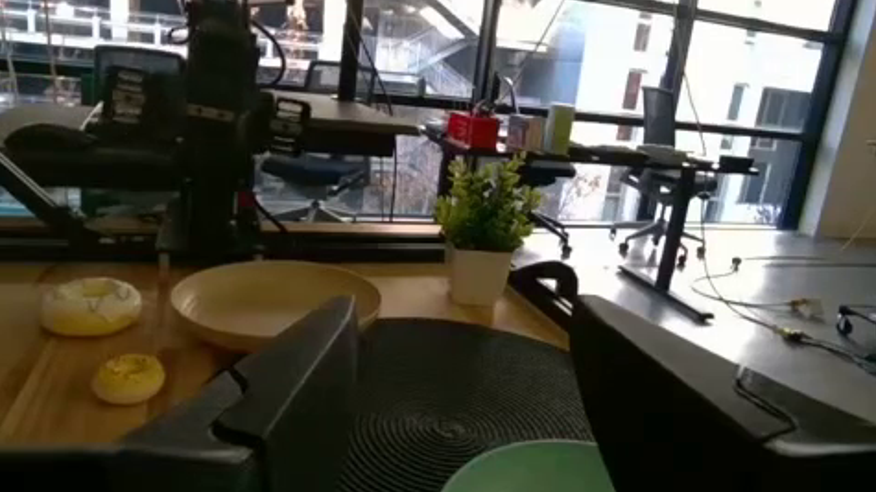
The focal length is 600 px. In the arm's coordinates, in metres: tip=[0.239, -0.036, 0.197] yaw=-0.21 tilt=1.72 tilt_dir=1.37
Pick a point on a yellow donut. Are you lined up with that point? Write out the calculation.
Yellow donut: pixel (131, 376)
Spot straight below the gripper: below the picture
Gap right in the picture ≈ -0.207 m
Gap up in the picture ≈ 0.305 m
Picture right, in the arm's axes = (cos(yaw), sin(yaw)) = (cos(-0.21), sin(-0.21)) = (0.978, -0.208)
Picture up, in the arm's axes = (-sin(yaw), cos(yaw)) = (0.208, 0.978)
Move = gap right × picture right + gap up × picture up = -0.207 × (0.978, -0.208) + 0.305 × (0.208, 0.978) = (-0.139, 0.341) m
Target = tip + move = (0.239, -0.036) + (-0.139, 0.341) = (0.100, 0.305) m
Length of the move = √((-0.139)² + 0.341²) = 0.368 m
Lined up (within 0.02 m)? 0.368 ≥ 0.02, so no
